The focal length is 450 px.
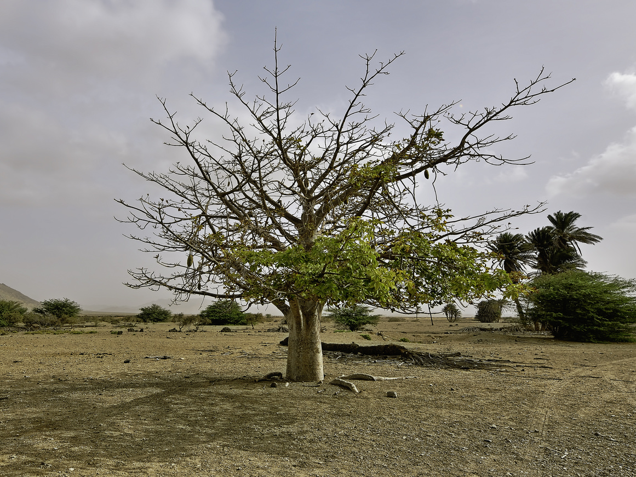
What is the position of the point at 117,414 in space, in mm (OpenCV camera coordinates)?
(-3124, 2740, 6534)

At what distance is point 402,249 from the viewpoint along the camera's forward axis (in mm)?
7190

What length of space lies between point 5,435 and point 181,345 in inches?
571

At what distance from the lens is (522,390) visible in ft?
31.7

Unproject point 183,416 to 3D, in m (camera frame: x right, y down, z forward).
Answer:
(-2.08, 2.74, 6.59)

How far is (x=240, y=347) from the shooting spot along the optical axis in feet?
64.6

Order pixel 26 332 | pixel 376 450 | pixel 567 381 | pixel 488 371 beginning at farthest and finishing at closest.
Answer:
1. pixel 26 332
2. pixel 488 371
3. pixel 567 381
4. pixel 376 450

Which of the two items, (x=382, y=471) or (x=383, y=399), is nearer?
(x=382, y=471)

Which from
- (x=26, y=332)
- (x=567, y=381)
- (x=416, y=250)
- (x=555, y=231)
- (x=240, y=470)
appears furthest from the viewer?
(x=555, y=231)

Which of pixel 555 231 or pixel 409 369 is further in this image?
pixel 555 231

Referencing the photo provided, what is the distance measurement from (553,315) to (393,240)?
22538 millimetres

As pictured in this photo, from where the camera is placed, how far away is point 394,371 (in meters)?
12.1

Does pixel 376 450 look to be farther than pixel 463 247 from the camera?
No

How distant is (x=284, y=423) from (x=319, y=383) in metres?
2.91

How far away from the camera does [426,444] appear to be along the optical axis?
569cm

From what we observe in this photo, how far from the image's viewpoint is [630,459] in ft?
17.9

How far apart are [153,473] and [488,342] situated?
23.9 meters

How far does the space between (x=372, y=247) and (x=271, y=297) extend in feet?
6.07

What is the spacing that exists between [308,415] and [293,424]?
54 centimetres

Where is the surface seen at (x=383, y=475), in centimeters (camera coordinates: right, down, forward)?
(63, 239, 463)

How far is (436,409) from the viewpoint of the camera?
7.59 m

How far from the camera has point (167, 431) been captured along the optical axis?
5.75 metres

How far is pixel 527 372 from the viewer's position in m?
12.8
